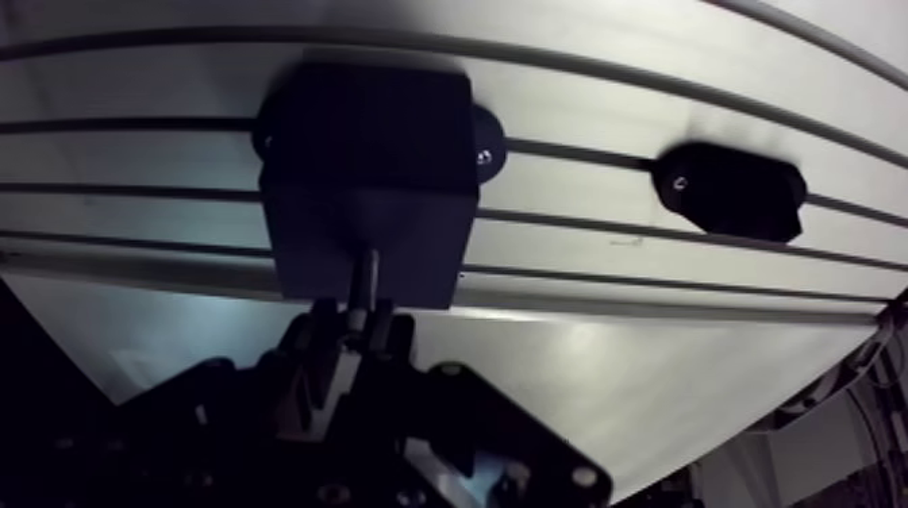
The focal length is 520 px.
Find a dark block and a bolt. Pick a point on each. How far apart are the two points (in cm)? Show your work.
Dark block: pixel (370, 188), depth ≈ 17.0 cm
Bolt: pixel (584, 474), depth ≈ 9.1 cm
Difference across the image ≈ 8.4 cm
Depth difference = 17.0 − 9.1 = 7.9 cm
Total distance = √(difference across the image² + depth difference²) = √(8.4² + 7.9²) = 11.5 cm
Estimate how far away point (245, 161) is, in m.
0.25
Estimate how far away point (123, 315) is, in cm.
34.2
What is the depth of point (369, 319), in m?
0.17
